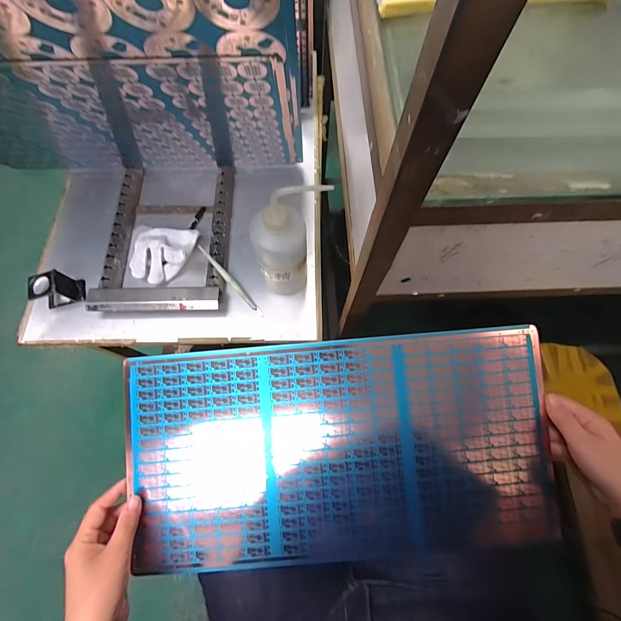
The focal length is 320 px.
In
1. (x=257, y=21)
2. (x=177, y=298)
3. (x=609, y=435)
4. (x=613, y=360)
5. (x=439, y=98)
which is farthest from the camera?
(x=613, y=360)

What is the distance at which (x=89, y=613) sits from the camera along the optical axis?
0.29m

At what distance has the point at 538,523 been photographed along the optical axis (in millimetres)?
372

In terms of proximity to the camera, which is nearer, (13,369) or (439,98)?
(439,98)

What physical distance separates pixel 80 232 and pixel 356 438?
0.55 meters

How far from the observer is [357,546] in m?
0.37

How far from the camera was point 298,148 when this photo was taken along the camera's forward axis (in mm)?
511

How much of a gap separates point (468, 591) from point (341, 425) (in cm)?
22.1

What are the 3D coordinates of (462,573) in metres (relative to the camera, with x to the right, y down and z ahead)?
(0.168, 0.292, 0.361)

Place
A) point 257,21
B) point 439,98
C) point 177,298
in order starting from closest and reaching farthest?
point 439,98
point 257,21
point 177,298

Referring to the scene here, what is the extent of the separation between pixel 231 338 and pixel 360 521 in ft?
0.97

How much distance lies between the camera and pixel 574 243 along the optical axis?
0.30 meters

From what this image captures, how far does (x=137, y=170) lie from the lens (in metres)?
0.59

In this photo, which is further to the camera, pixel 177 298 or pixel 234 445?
pixel 177 298

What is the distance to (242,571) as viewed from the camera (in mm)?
372

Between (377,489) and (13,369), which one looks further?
(13,369)

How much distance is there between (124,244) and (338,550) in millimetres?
543

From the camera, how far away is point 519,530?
1.213 ft

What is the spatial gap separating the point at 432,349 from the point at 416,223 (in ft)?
0.60

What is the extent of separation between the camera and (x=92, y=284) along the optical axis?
1.733ft

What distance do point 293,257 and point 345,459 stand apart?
0.26 m

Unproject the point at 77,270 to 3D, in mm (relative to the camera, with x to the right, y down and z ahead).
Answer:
(-380, -65, 530)

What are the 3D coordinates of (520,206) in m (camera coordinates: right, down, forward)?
(0.156, -0.078, 0.242)
